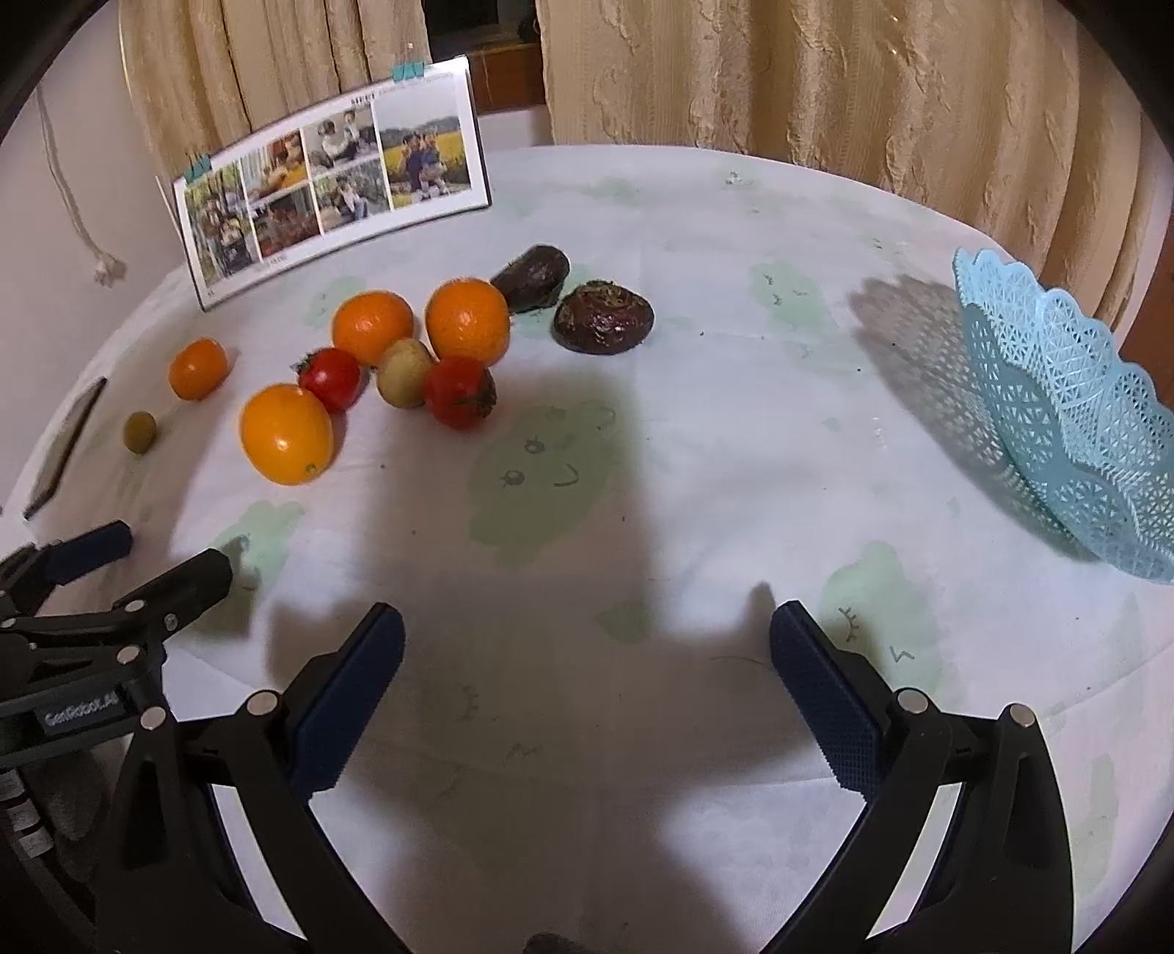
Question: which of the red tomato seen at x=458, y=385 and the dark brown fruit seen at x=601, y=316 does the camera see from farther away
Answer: the dark brown fruit

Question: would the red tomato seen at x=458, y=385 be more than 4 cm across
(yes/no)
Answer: no

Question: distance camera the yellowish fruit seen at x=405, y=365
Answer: 15.9 cm

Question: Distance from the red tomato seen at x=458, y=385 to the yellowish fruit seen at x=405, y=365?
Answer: 2.9 cm

